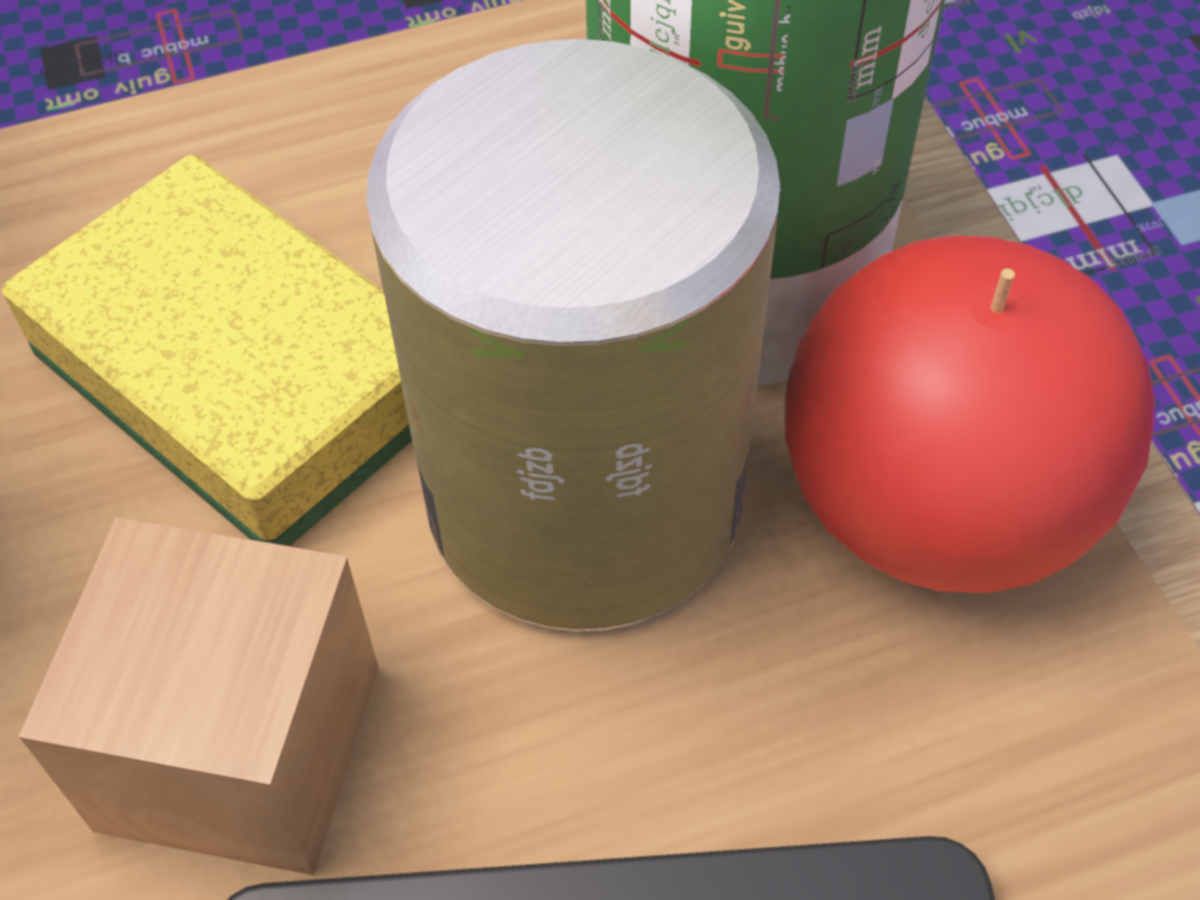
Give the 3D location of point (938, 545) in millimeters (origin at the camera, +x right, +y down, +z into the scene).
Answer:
(68, 19, 308)

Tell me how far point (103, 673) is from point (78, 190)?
0.18m

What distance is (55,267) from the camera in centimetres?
37.2

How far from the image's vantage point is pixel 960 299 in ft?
1.00

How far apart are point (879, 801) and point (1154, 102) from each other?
1.20 m

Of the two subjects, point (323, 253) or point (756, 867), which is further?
point (323, 253)

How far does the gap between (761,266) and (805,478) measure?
0.225 ft

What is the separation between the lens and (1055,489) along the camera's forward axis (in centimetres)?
29.9

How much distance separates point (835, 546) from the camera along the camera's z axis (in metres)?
0.36

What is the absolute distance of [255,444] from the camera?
0.34 metres

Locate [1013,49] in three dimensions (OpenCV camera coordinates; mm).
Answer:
(380, -368, 1417)

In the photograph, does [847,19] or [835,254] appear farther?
[835,254]

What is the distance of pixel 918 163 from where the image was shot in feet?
1.40

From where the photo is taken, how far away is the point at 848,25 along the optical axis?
293mm

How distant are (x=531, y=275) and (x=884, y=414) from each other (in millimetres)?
83

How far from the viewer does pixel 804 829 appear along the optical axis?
0.32m

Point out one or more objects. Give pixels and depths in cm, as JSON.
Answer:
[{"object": "cube", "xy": [207, 695], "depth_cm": 28.4}, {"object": "sponge", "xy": [223, 348], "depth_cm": 35.7}]
